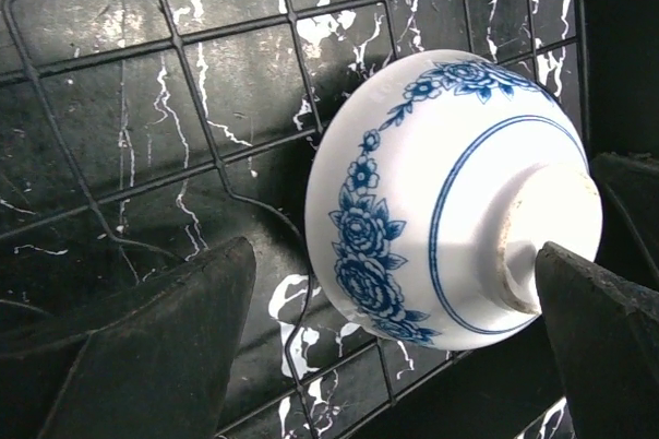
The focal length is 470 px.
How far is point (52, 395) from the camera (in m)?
0.063
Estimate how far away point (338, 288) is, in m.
0.156
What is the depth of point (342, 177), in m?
0.146
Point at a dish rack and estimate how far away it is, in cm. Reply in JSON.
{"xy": [28, 85], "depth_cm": 13.6}
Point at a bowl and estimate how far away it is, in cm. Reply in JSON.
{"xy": [448, 185], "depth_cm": 13.5}
